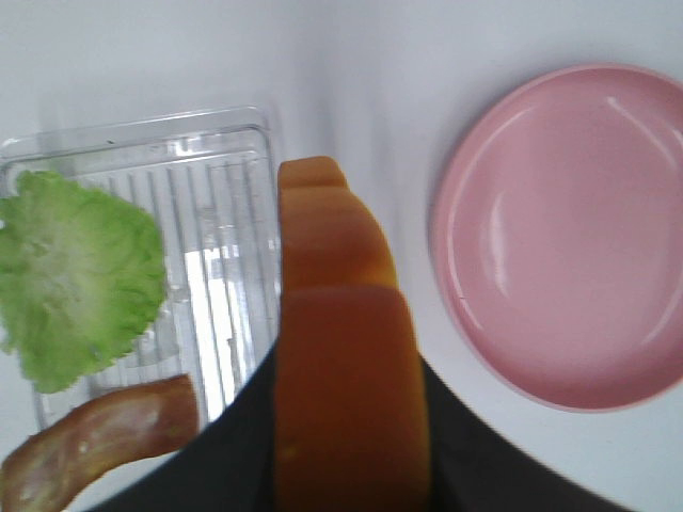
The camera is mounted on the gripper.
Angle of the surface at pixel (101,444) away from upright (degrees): 38°
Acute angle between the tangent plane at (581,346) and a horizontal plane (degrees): 4°
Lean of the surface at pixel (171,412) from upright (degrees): 86°
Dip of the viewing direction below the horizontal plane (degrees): 81°
